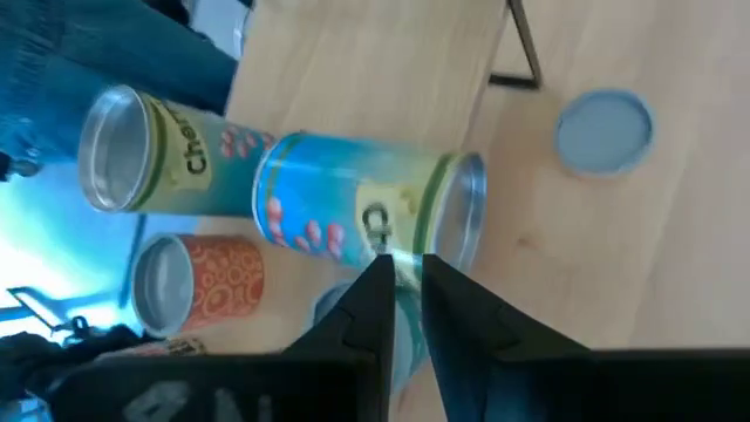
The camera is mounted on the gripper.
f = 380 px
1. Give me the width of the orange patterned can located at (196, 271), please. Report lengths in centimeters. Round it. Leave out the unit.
6
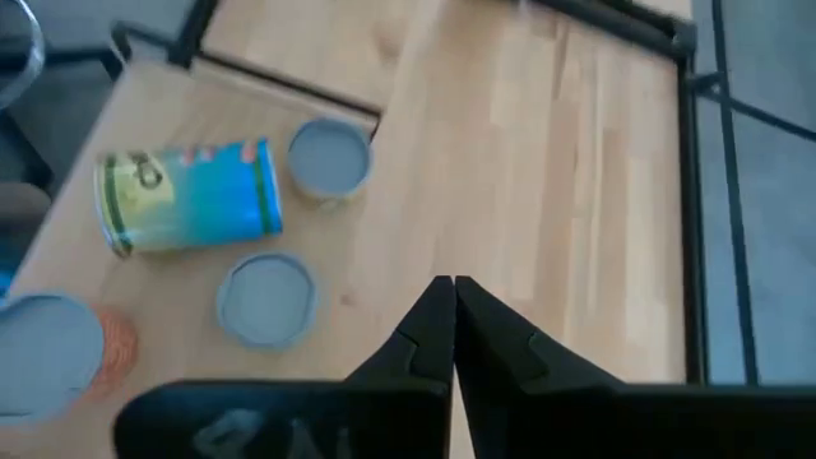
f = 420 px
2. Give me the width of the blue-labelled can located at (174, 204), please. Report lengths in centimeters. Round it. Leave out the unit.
6
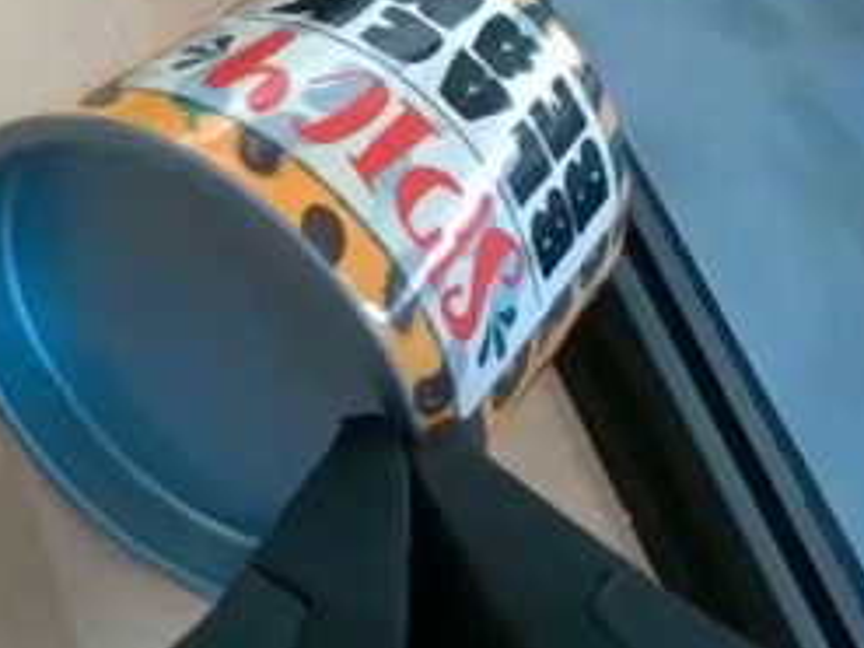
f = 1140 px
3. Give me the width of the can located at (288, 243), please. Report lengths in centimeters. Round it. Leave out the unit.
5
